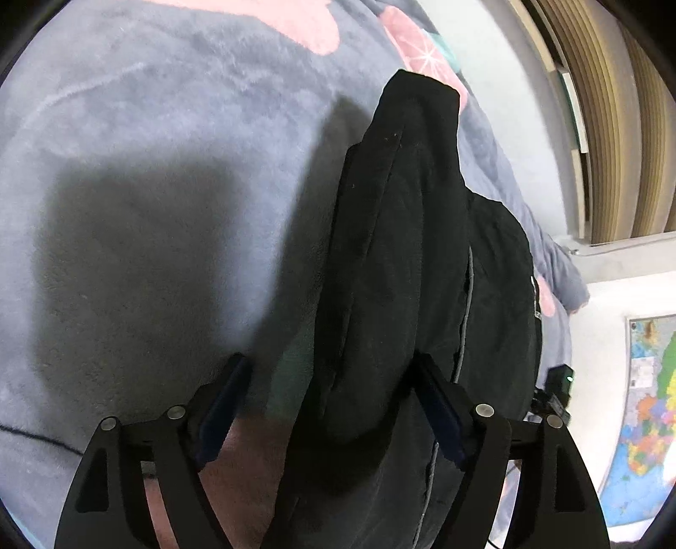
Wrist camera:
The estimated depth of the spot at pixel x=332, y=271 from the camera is 11 cm.
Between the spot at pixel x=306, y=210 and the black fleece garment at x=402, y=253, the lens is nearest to the black fleece garment at x=402, y=253.
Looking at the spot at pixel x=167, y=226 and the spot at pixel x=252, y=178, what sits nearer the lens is the spot at pixel x=167, y=226.
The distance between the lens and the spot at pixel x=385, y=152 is 12 cm.
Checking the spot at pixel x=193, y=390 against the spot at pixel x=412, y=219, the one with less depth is the spot at pixel x=193, y=390.
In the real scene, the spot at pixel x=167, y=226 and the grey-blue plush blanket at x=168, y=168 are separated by 3 cm, point to point.
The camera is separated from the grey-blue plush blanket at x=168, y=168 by 9 cm.
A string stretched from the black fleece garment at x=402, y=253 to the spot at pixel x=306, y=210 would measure 6 cm.
